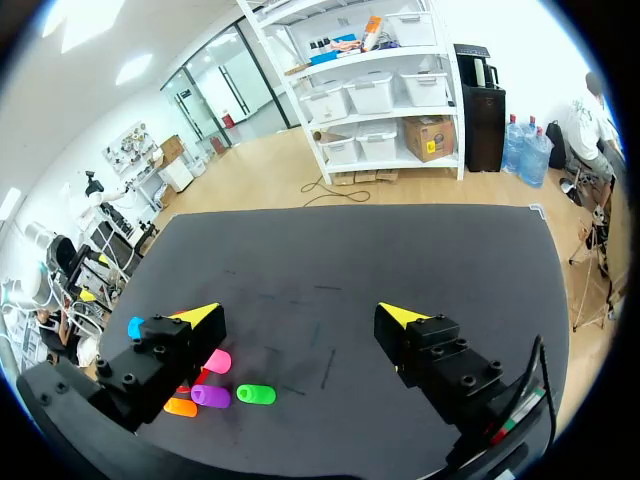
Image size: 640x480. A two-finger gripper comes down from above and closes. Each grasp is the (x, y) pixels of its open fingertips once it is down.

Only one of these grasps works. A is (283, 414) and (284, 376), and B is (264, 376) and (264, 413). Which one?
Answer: B

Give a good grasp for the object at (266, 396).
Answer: [[259, 378], [259, 410]]

